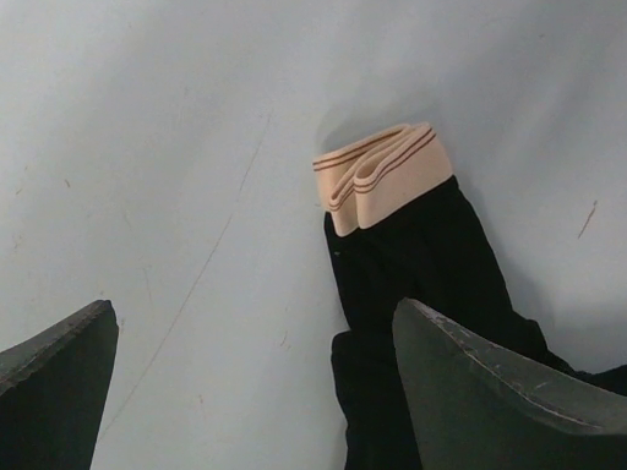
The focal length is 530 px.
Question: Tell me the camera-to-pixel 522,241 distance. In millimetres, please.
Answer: 329

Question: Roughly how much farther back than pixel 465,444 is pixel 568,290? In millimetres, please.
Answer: 219

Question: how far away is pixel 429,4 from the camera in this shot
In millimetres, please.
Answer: 373

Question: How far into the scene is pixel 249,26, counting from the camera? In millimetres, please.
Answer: 377

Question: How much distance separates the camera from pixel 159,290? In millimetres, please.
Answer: 334

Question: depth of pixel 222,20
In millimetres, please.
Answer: 380

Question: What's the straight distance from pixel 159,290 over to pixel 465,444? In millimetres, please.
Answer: 266

